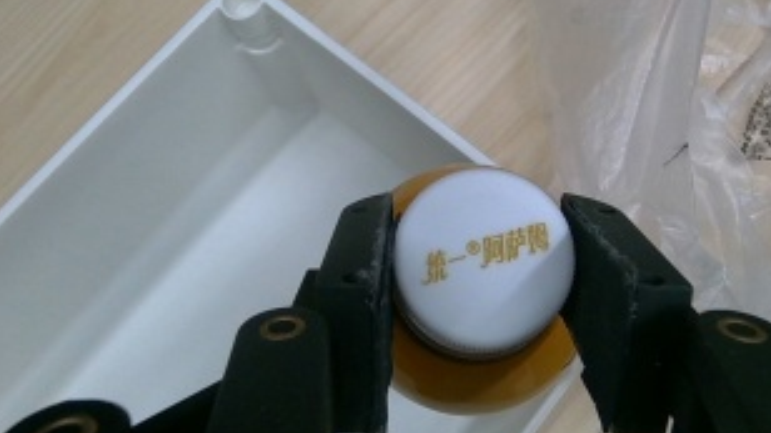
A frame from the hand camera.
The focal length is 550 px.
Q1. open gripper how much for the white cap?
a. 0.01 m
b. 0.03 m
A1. b

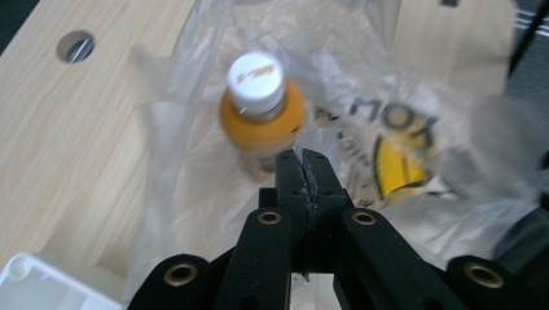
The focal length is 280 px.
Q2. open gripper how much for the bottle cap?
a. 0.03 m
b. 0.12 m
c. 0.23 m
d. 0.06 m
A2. a

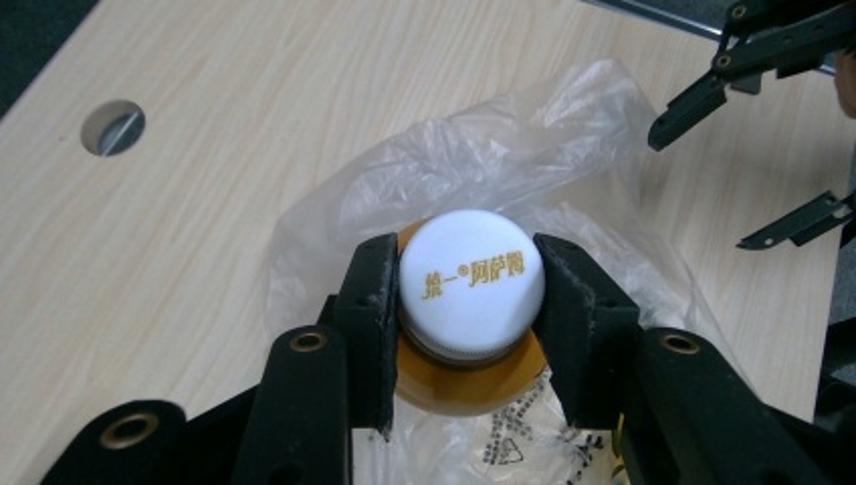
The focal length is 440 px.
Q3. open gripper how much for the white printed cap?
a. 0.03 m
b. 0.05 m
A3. a

